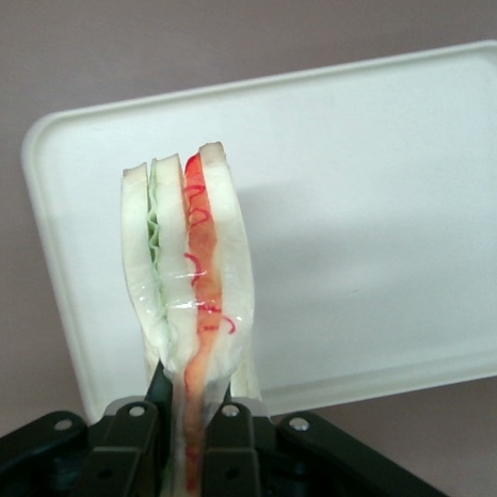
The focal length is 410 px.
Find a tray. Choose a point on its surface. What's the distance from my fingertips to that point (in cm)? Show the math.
Where the fingertips would meet: pixel (196, 379), depth ≈ 16.3 cm
Tray: pixel (384, 176), depth ≈ 32.3 cm
Forward = object depth - fingertip depth = 32.3 - 16.3 = 16.0 cm
Right of the fingertips ≈ 13.6 cm
Down from the fingertips ≈ -10.7 cm
Distance = √(forward² + right² + down²) = √(16.0² + 13.6² + (-10.7)²) = 23.6 cm
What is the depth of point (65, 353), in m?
0.340
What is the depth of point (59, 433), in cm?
10.5
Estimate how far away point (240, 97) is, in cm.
30.9
